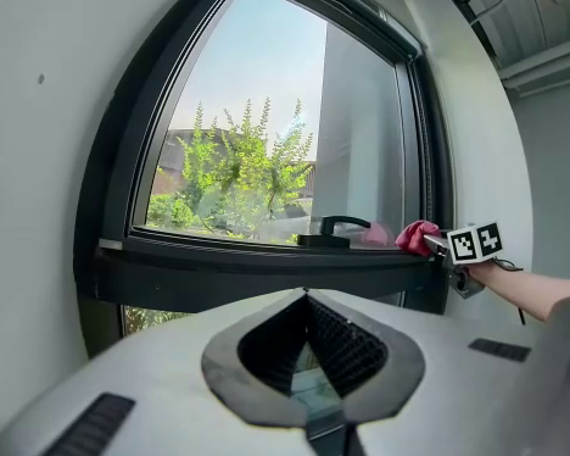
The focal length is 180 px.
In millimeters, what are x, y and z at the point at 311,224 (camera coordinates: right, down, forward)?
(60, -6, 423)

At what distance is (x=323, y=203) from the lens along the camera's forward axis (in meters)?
0.44

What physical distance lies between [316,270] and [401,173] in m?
0.48

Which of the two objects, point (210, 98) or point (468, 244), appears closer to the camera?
point (468, 244)

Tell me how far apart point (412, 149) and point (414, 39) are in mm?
489

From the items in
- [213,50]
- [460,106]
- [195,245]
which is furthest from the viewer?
[460,106]

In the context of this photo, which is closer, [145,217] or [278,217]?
[145,217]

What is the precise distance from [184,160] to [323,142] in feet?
1.07

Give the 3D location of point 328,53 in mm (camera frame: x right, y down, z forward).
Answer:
(127, -545, 407)

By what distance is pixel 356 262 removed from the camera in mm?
324

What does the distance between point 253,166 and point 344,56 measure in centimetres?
51.9

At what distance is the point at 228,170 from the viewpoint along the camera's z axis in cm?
34.1

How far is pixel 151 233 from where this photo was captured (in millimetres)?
221

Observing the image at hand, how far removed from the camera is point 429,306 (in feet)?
1.48

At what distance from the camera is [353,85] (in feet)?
1.50

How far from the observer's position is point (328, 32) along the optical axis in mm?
401

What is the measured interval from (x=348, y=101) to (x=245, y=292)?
56.8cm

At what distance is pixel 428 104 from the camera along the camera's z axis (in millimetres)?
429

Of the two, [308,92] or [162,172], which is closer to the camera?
[162,172]

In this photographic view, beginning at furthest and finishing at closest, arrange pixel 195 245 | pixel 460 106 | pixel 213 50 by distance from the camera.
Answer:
pixel 460 106
pixel 213 50
pixel 195 245

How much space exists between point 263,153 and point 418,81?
25.20 inches

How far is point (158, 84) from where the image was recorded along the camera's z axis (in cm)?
18.2

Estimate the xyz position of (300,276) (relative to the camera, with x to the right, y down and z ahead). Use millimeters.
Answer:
(23, 77, 290)
